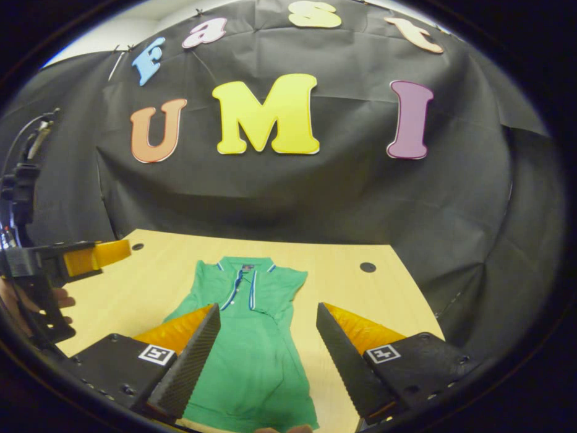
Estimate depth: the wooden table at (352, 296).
Estimated at 17.9 in.
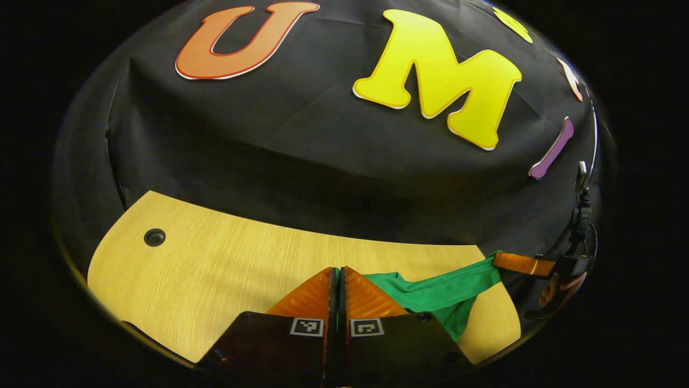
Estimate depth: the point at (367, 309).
Estimated at 2.8 in.
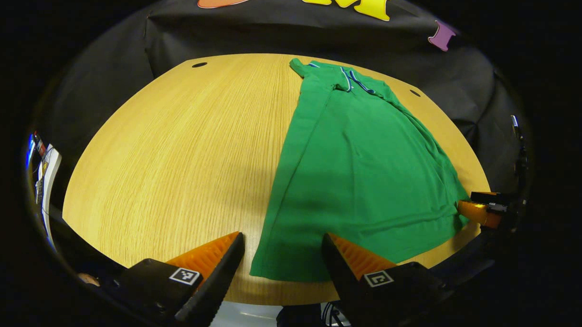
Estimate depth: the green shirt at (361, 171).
Estimated at 6.5 in.
